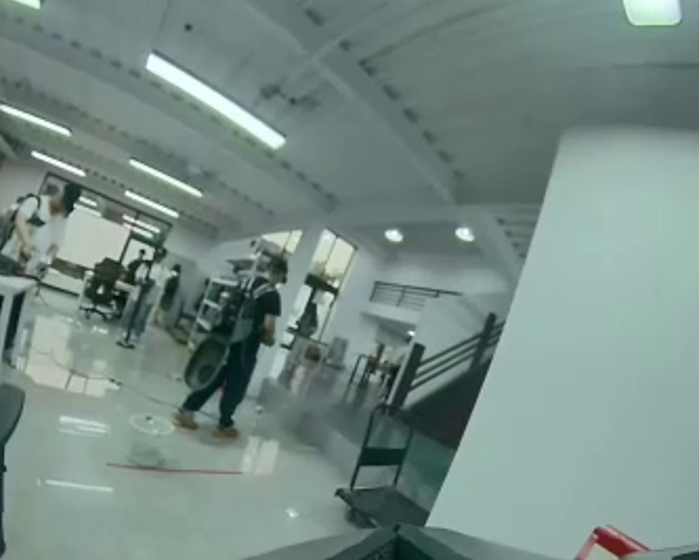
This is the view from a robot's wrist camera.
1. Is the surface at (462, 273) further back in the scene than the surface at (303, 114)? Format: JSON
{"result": true}
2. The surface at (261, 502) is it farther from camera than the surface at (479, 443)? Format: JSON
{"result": true}
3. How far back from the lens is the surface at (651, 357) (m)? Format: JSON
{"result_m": 0.72}
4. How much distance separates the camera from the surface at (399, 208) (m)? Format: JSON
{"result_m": 3.52}
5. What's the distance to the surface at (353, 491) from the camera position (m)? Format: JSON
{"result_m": 1.91}
